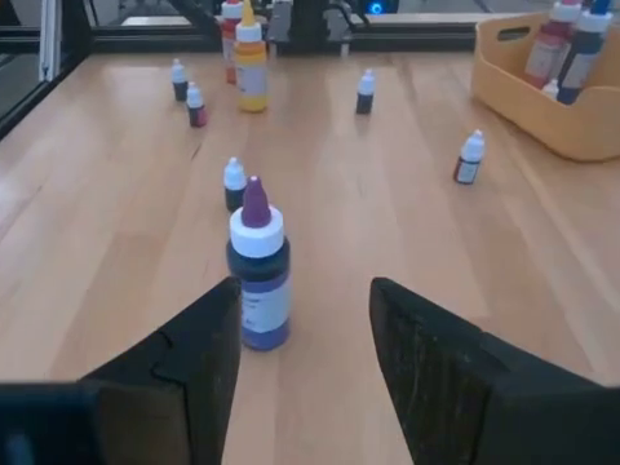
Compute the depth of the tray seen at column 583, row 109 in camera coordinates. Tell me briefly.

About 37.8 centimetres.

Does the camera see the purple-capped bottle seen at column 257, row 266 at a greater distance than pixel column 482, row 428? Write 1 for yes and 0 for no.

1

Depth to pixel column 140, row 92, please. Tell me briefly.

Close to 52.3 centimetres.

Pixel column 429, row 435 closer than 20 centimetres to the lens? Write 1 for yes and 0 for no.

1

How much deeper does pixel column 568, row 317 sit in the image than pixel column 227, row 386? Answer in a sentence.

I'd say 19.8 centimetres.

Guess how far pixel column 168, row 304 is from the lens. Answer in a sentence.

It's roughly 27.9 centimetres from the lens.

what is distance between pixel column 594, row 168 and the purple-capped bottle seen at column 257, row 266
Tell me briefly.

roughly 35.8 centimetres

